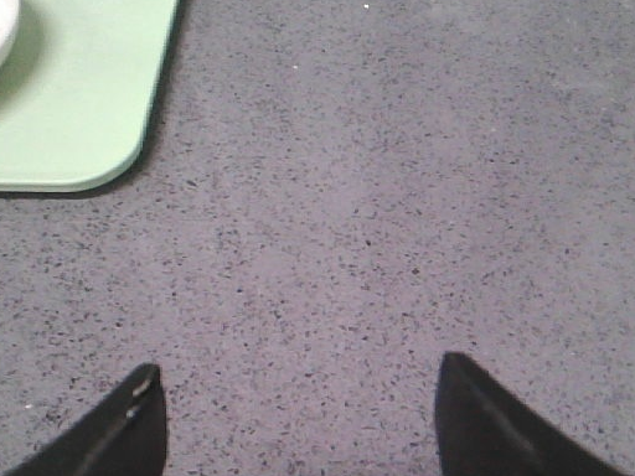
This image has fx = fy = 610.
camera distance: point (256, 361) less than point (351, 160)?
yes
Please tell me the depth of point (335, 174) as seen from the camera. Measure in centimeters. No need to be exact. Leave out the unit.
33
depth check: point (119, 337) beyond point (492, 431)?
yes
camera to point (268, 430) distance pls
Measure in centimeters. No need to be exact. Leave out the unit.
24
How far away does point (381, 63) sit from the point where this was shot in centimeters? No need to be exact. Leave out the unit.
39
